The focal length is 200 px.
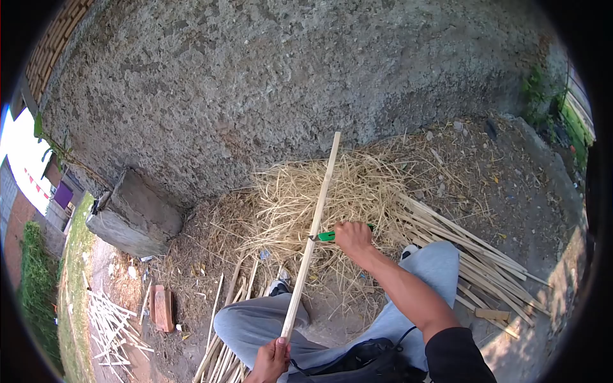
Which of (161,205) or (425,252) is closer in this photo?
(425,252)

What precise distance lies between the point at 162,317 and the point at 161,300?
0.118 metres

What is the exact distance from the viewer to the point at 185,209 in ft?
3.952

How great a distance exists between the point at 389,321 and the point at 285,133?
0.883 m

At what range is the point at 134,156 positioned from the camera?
0.800m

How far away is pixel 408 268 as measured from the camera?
405 millimetres

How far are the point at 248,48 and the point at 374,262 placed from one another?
0.821 meters

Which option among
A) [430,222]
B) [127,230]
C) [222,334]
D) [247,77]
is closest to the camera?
[222,334]

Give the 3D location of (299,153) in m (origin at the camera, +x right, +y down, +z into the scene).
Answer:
(-0.004, -0.208, 1.058)

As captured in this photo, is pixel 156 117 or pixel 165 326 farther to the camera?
pixel 165 326

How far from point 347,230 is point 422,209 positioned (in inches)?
24.09

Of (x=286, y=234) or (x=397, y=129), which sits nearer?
(x=286, y=234)

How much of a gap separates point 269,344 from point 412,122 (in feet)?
4.102

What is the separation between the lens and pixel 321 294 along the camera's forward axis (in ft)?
2.608

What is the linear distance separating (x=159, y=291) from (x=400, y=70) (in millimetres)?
1924

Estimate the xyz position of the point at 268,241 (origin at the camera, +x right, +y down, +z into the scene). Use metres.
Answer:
(-0.143, 0.225, 0.872)

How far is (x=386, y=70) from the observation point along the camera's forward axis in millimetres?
723

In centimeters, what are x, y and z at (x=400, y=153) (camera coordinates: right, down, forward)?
(56.0, -21.2, 98.6)

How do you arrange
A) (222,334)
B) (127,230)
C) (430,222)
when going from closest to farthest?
(222,334) → (430,222) → (127,230)

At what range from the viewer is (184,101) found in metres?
0.692

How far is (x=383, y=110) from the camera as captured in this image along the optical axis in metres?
0.915

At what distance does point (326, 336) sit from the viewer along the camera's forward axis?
26.44 inches

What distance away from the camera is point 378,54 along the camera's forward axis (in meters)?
0.662
